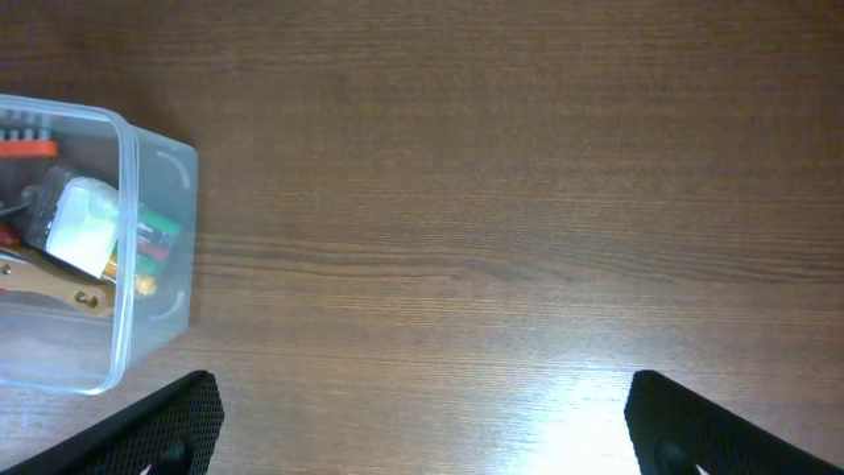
### Tell me the gap between the fingertips and the container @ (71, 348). Reply in plain English.
From the fingertips, the distance to the container comes to 429 mm.

